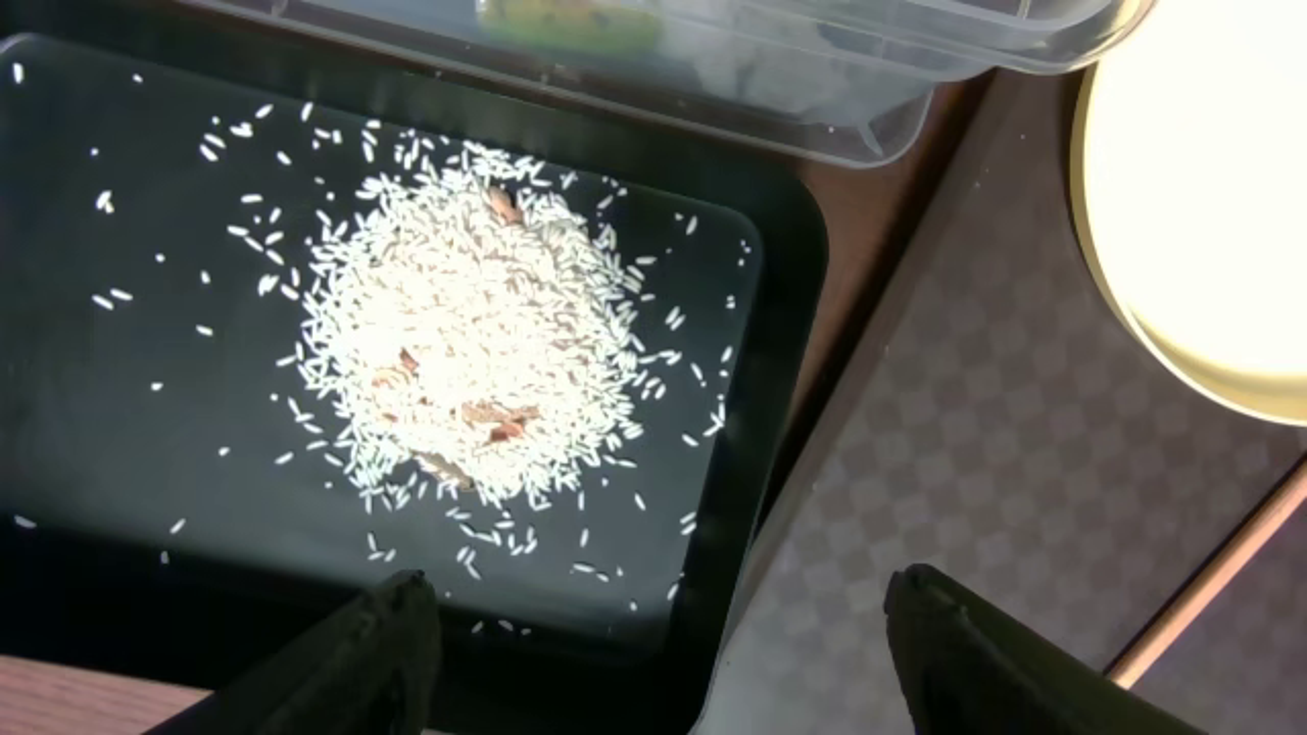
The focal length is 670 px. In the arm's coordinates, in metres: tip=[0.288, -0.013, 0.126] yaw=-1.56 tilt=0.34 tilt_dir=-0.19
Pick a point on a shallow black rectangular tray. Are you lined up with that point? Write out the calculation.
Shallow black rectangular tray: pixel (107, 611)
Spot straight below the gripper: (629, 418)
Error right in the image: about -0.172 m
Error up in the image: about -0.061 m
Image right, in the arm's axes = (cos(yaw), sin(yaw)) = (cos(-1.56), sin(-1.56)) = (0.011, -1.000)
Image up, in the arm's axes = (-sin(yaw), cos(yaw)) = (1.000, 0.011)
Move = error right * image right + error up * image up = -0.172 * (0.011, -1.000) + (-0.061) * (1.000, 0.011) = (-0.063, 0.171) m
Goal = tip + move = (0.288, -0.013) + (-0.063, 0.171) = (0.225, 0.158) m
Distance to move = sqrt((-0.063)^2 + 0.171^2) = 0.182 m
Lined up (within 0.02 m)? 0.182 >= 0.02, so no
